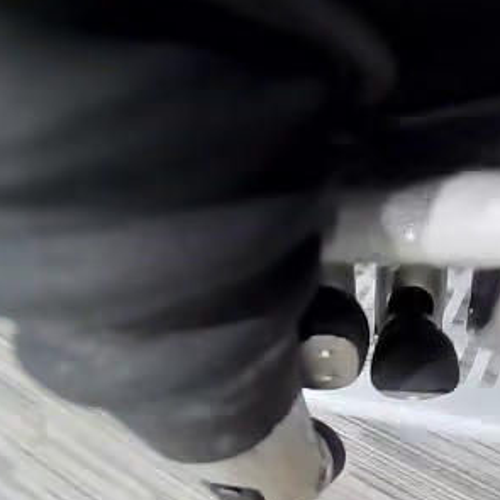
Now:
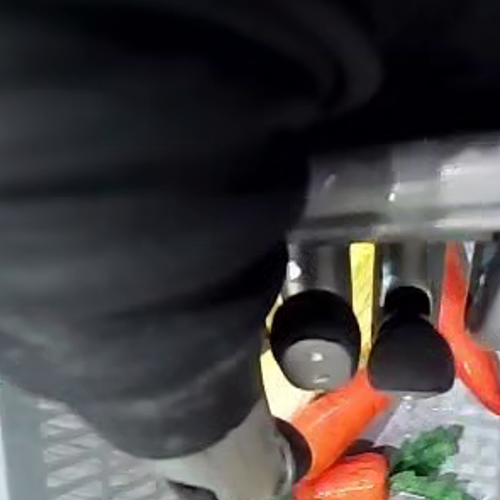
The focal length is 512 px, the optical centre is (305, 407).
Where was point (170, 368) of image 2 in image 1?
on the gripper
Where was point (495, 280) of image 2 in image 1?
on the gripper
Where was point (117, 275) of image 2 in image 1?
on the gripper
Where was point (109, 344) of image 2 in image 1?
on the gripper
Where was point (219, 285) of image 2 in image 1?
on the gripper
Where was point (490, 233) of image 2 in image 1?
on the gripper
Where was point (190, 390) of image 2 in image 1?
on the gripper
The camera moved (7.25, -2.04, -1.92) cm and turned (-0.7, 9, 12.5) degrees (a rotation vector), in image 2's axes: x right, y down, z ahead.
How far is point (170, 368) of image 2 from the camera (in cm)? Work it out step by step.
In image 1: it moves with the camera, so can't triangulate
Depth by eye ≈ 6.7 cm
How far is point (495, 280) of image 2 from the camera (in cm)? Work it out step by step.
In image 1: it moves with the camera, so can't triangulate
Depth by eye ≈ 8.4 cm
